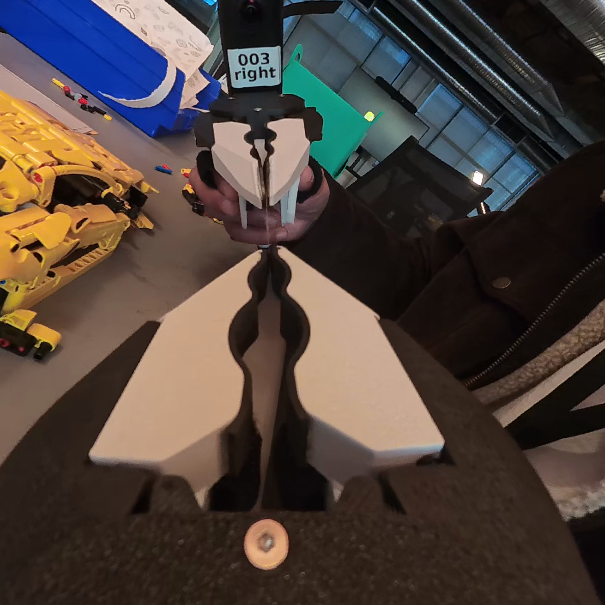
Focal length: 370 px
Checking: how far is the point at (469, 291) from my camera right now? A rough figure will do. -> 0.39 m
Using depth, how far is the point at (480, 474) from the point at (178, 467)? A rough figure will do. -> 0.05 m
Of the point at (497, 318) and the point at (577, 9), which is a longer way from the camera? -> the point at (577, 9)
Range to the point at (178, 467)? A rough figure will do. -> 0.06 m
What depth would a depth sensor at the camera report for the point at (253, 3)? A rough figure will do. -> 0.24 m
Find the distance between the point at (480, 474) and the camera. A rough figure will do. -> 0.07 m
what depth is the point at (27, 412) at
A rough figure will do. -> 0.16 m
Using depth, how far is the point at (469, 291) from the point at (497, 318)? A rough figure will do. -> 0.05 m
